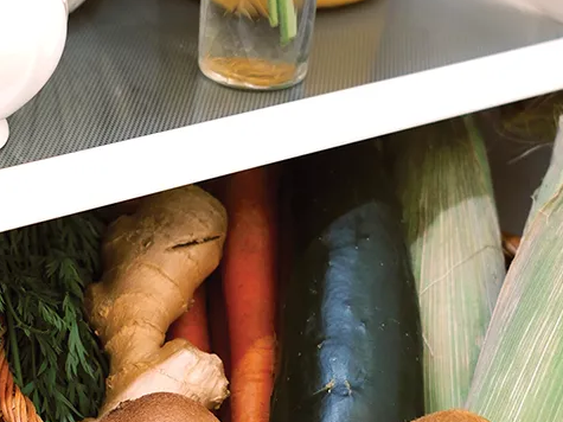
**Question:** What's the distance from my viewpoint to the ginger root? A rough figure will do.
**Answer:** 69 cm

**Question:** How far into the scene is the orange carrot near (250,311), counting from the camera? A rough figure will do.
**Answer:** 72 cm

